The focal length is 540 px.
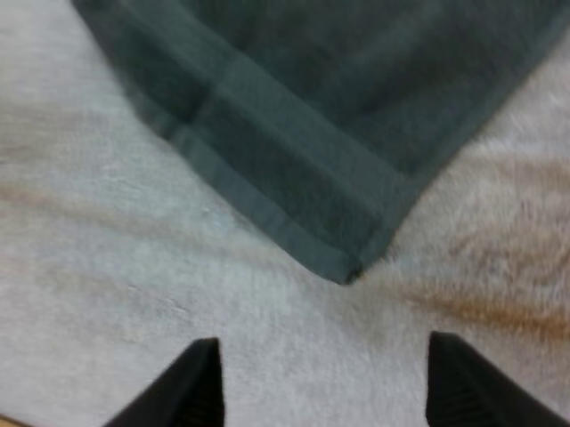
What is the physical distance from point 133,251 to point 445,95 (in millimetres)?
226

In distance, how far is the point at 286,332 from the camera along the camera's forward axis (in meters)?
0.33

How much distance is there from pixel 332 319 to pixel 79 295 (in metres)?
0.19

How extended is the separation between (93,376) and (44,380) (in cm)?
4.6

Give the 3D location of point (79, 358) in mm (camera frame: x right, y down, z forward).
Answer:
(-149, 96, 384)

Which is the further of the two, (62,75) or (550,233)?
(62,75)

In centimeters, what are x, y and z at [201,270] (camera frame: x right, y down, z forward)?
(-5.8, 3.2, 35.1)

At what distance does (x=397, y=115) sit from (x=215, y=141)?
0.12m

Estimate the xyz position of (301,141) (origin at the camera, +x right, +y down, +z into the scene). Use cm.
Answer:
(0.6, -4.9, 32.8)

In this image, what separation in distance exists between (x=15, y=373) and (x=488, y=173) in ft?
1.18

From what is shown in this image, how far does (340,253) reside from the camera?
1.029 ft

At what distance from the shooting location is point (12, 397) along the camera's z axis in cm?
40.6

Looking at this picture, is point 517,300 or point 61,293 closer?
point 517,300

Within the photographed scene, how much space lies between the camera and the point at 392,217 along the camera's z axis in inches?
11.94

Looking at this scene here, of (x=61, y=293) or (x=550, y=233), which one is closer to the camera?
(x=550, y=233)

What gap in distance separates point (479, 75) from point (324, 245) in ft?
0.41

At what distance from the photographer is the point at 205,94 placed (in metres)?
0.36

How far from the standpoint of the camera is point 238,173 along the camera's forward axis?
34.5 cm

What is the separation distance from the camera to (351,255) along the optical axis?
311 mm

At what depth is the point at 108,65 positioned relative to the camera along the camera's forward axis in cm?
39.4

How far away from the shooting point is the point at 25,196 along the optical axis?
417 mm
